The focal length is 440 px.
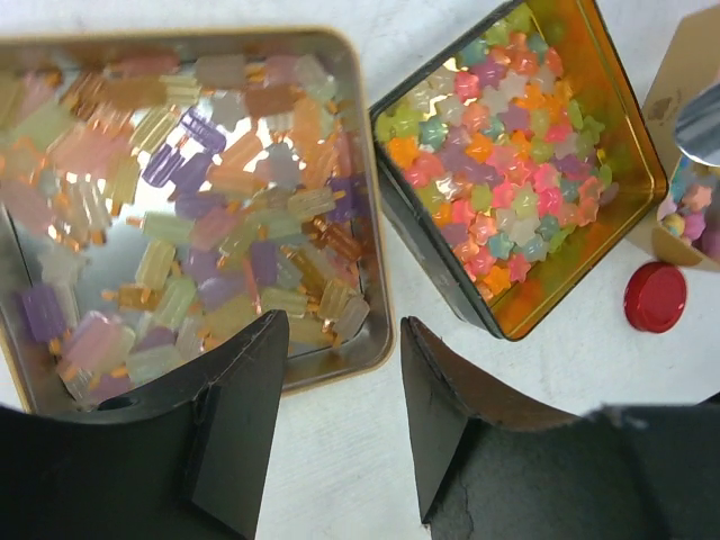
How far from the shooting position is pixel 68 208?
220 mm

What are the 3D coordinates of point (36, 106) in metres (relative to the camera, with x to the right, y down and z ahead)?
(-0.153, -0.080, 0.208)

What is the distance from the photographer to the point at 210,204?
244mm

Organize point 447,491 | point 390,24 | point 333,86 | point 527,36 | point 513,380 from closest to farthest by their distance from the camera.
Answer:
point 447,491, point 333,86, point 390,24, point 527,36, point 513,380

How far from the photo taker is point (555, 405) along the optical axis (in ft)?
1.250

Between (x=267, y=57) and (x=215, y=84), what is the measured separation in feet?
0.105

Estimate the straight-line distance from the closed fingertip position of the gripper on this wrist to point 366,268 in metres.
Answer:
0.120

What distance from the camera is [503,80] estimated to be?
0.304m

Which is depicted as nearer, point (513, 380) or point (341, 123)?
point (341, 123)

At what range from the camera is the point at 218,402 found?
0.082 metres

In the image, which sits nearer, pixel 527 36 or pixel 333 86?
pixel 333 86

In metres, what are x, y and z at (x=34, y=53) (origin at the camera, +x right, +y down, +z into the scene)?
(-0.150, -0.103, 0.203)

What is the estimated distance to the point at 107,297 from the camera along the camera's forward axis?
233 millimetres

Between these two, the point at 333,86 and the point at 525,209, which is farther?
the point at 525,209

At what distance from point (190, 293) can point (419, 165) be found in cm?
16.1

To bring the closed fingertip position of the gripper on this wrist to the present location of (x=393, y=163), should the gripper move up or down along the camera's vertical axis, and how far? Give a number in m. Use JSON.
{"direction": "up", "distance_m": 0.078}

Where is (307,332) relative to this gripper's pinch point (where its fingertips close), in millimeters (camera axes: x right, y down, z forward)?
(-25, 18, 119)

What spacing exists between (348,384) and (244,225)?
132mm

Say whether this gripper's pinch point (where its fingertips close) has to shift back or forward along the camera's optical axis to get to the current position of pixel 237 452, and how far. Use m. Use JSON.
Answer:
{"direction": "back", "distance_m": 0.055}

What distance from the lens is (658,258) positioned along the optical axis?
386 millimetres

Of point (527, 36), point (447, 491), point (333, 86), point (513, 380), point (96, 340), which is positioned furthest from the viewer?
point (513, 380)

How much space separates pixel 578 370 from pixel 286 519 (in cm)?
27.0

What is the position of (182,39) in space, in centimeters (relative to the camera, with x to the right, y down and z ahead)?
(-8.8, -11.9, 22.1)

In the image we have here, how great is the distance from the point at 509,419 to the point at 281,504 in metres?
0.286

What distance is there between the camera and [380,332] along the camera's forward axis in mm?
267

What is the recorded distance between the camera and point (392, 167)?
243 mm

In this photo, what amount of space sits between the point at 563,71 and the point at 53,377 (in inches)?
14.74
